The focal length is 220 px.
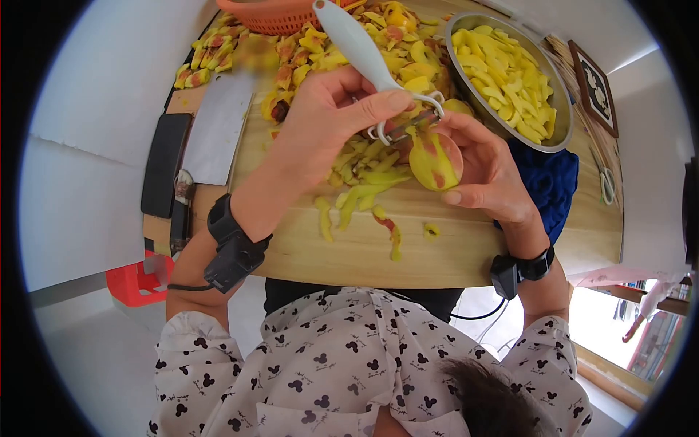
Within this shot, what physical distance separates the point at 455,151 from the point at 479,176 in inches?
2.82

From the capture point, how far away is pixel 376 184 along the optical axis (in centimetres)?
26.0

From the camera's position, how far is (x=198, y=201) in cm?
25.1

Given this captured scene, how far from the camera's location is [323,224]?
0.264 m

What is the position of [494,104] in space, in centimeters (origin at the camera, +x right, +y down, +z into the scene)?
(16.5, -13.5, 21.5)

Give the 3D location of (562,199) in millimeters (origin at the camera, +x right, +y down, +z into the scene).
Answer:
(312, -22, 239)

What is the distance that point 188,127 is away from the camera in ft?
0.804

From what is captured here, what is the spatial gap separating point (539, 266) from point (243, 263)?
0.326m

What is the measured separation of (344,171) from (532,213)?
8.79 inches

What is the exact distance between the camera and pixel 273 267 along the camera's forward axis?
0.855ft

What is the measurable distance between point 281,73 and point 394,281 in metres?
0.312

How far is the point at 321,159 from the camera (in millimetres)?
161

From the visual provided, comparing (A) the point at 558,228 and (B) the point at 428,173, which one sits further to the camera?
(A) the point at 558,228

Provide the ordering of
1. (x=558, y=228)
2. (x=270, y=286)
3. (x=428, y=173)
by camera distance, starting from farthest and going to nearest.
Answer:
(x=270, y=286)
(x=558, y=228)
(x=428, y=173)

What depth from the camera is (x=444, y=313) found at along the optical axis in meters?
0.464

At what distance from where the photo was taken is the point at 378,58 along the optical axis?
0.138m

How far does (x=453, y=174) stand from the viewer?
0.167 m

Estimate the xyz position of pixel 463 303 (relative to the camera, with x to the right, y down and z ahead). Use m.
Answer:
(0.561, 0.489, 1.055)

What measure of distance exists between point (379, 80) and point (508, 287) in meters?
0.282

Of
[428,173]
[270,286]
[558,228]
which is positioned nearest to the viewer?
[428,173]

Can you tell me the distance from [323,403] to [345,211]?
209 mm
